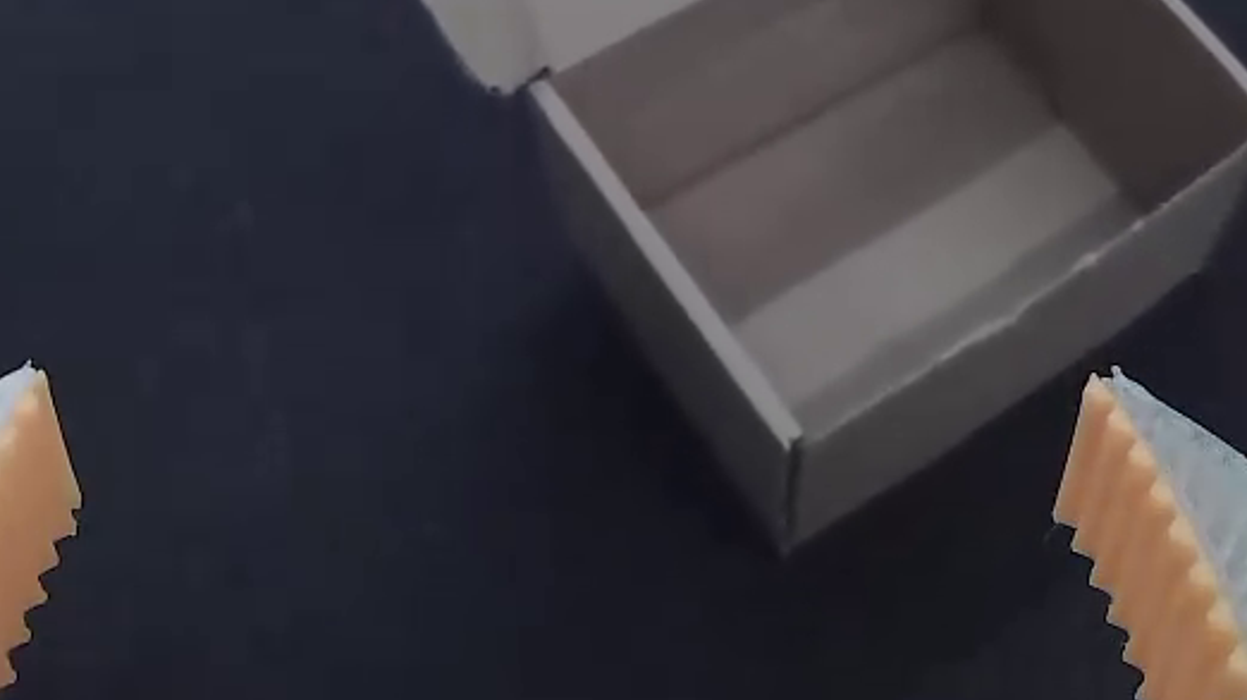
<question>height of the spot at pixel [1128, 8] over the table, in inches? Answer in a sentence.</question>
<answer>It's 2.9 in up.</answer>
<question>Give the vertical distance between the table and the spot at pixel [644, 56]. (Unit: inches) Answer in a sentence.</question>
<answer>It's 3.0 in up.</answer>
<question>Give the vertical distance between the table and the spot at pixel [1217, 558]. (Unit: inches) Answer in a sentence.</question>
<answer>Its height is 10.5 in.</answer>
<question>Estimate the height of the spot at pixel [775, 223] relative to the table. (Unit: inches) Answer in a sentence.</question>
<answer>It's 0.0 in up.</answer>
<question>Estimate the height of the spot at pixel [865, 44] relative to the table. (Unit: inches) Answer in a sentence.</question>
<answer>Its height is 1.0 in.</answer>
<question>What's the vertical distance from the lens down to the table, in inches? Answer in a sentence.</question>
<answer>The camera is at 14.6 in.</answer>
